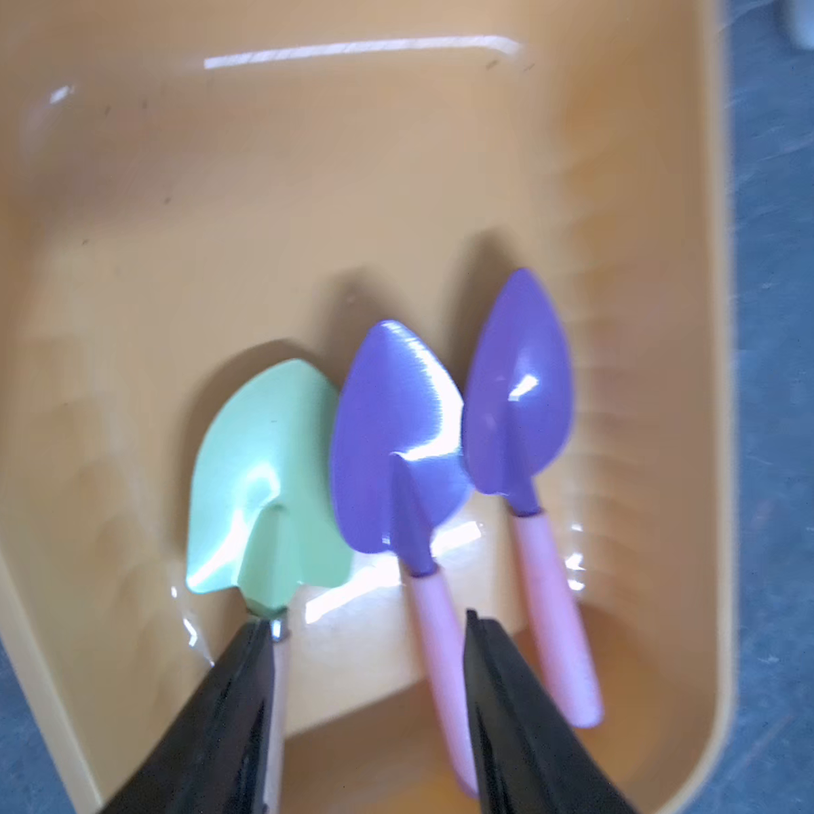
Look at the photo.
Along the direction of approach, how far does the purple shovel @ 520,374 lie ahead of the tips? 0.138 meters from the fingertips.
